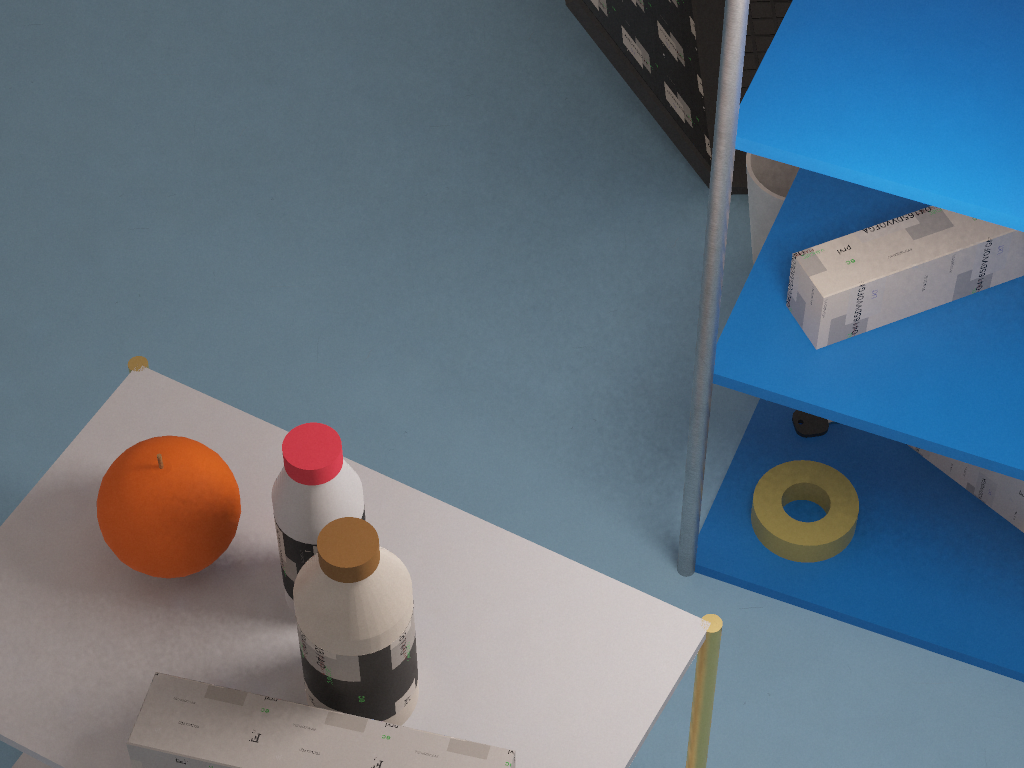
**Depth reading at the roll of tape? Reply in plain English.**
5 feet from the camera.

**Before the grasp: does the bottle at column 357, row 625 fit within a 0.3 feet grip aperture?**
yes

